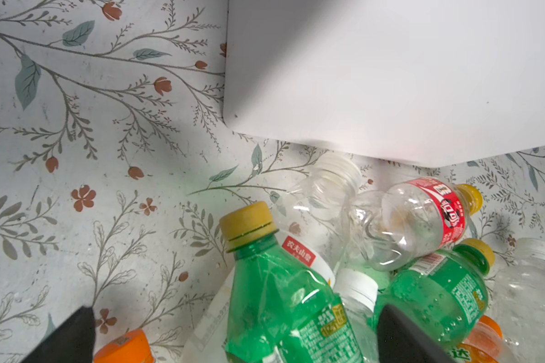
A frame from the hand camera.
If the yellow cap at pixel [248, 224] and the orange cap at pixel [123, 360] are sorted by x with reverse=False, which ends up last, the yellow cap at pixel [248, 224] or the orange cap at pixel [123, 360]? Answer: the yellow cap
From the camera's angle, does the orange cap at pixel [123, 360] head right if it's pushed away from the yellow cap at pixel [248, 224]? Answer: no
